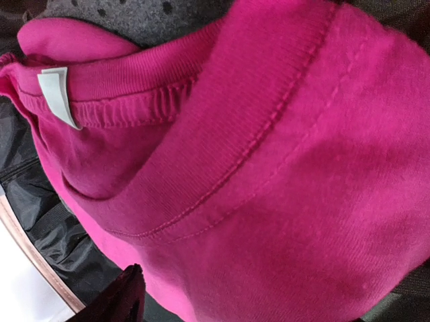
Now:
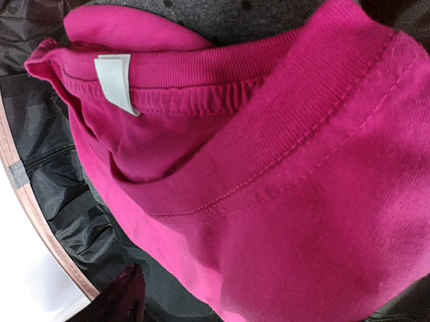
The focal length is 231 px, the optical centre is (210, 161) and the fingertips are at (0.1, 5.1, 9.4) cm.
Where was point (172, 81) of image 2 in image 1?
[103, 92]
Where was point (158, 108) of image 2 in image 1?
[95, 121]
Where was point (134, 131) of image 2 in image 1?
[78, 145]
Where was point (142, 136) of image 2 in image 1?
[86, 151]
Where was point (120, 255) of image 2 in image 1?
[99, 263]
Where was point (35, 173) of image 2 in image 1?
[10, 184]
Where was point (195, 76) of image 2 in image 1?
[122, 85]
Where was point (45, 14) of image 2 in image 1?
[9, 27]
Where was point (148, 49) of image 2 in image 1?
[82, 61]
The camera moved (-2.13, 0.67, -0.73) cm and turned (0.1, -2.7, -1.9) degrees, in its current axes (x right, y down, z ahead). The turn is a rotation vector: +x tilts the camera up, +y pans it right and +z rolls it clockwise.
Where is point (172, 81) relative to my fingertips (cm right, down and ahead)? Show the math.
Match in image 1: (103, 92)
Lens distortion: too large to triangulate
Estimated depth: about 8.7 cm
Right of the camera: about -1.5 cm
Down from the camera: about -3.2 cm
Offset = (right, down, depth) - fingertips = (-1.5, -3.2, 8.7) - (0.1, 5.1, 9.4) = (-1.6, -8.3, -0.7) cm
Would closing now pinch that exact spot? no
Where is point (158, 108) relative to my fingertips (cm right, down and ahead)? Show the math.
Match in image 1: (95, 121)
Lens distortion: too large to triangulate
Estimated depth: about 9.4 cm
Right of the camera: about -2.2 cm
Down from the camera: about -2.3 cm
Offset = (right, down, depth) - fingertips = (-2.2, -2.3, 9.4) - (0.1, 5.1, 9.4) = (-2.3, -7.4, 0.0) cm
Would closing now pinch that exact spot? no
